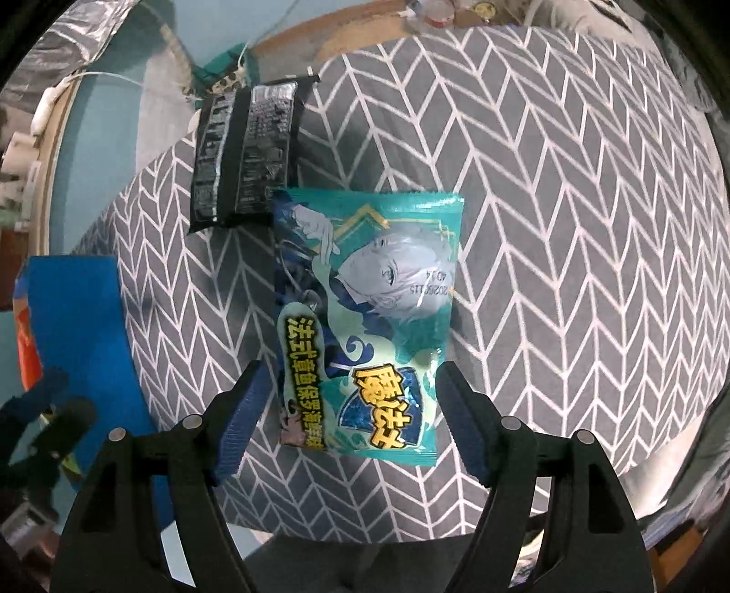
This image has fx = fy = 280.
The camera's distance to the point at (419, 267) comes out to fourteen centimetres.
The camera's distance to the point at (289, 223) comes out to fourteen centimetres.
The camera's distance to the point at (512, 326) comes out to fifteen centimetres.
The camera's distance to the point at (428, 101) comes out to fourteen centimetres.
The camera's distance to the point at (159, 216) comes out to twenty centimetres.
The camera's distance to the point at (340, 281) comes out to fourteen centimetres.
